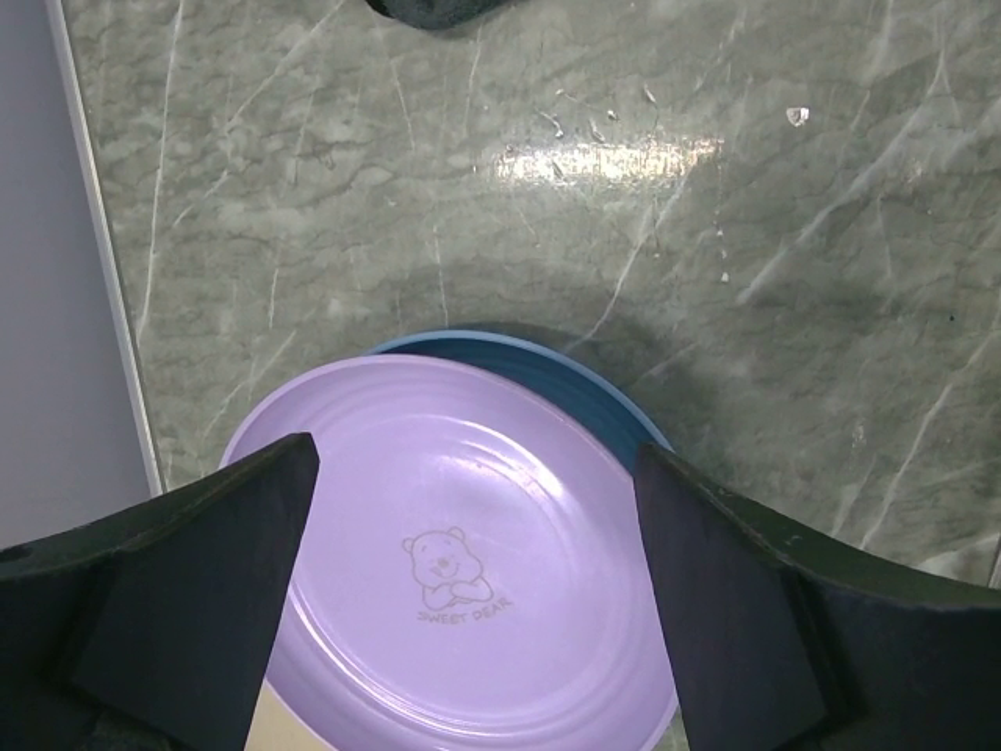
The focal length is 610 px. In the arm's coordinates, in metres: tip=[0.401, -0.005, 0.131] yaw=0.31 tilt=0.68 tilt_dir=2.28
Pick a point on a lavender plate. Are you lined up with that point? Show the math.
Lavender plate: at (471, 609)
Where the gripper would land if it went straight down: (533, 391)
Gap right in the picture ≈ -0.031 m
Gap up in the picture ≈ -0.107 m
Picture right, in the arm's axes = (cos(yaw), sin(yaw)) = (cos(0.31), sin(0.31)) = (0.952, 0.305)
Picture up, in the arm's axes = (-sin(yaw), cos(yaw)) = (-0.305, 0.952)
Move = gap right · picture right + gap up · picture up = -0.031 · (0.952, 0.305) + (-0.107) · (-0.305, 0.952) = (0.003, -0.111) m
New position = tip + move = (0.401, -0.005) + (0.003, -0.111) = (0.404, -0.116) m
Length of the move = √(0.003² + (-0.111)²) = 0.111 m
Lined up (within 0.02 m)? 0.111 ≥ 0.02, so no
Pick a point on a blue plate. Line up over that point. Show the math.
Blue plate: at (613, 418)
Where the gripper would land if it went straight down: (533, 391)
Gap right in the picture ≈ 0.023 m
Gap up in the picture ≈ -0.018 m
Picture right, in the arm's axes = (cos(yaw), sin(yaw)) = (cos(0.31), sin(0.31)) = (0.952, 0.305)
Picture up, in the arm's axes = (-sin(yaw), cos(yaw)) = (-0.305, 0.952)
Move = gap right · picture right + gap up · picture up = 0.023 · (0.952, 0.305) + (-0.018) · (-0.305, 0.952) = (0.027, -0.010) m
New position = tip + move = (0.401, -0.005) + (0.027, -0.010) = (0.428, -0.015) m
Length of the move = √(0.027² + (-0.010)²) = 0.029 m
Lined up to begin with (within 0.02 m)? 0.029 ≥ 0.02, so no
